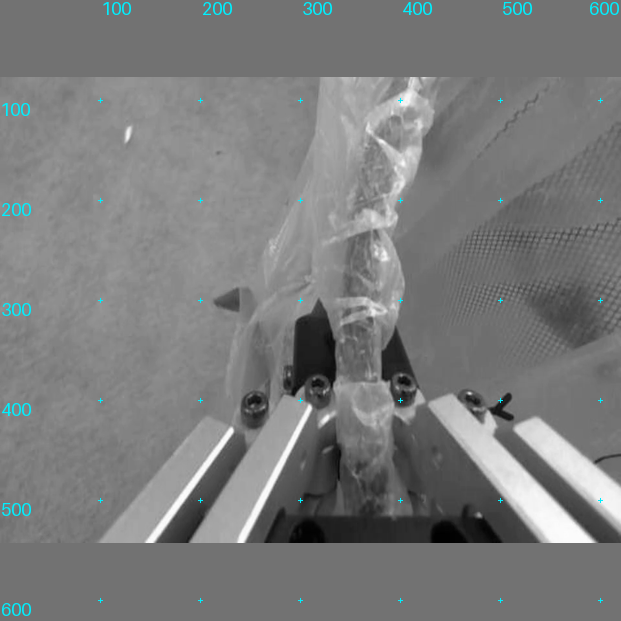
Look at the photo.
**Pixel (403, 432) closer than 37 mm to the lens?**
No.

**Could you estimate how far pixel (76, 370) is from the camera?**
402 mm.

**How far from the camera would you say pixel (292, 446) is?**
75 mm.

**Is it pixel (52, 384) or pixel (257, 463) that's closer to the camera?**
Pixel (257, 463).

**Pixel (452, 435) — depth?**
76 mm.

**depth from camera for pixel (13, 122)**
473 mm.

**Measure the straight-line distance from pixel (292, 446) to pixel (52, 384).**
450 mm.

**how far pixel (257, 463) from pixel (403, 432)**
45 mm.

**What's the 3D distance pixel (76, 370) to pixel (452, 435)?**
471 mm.

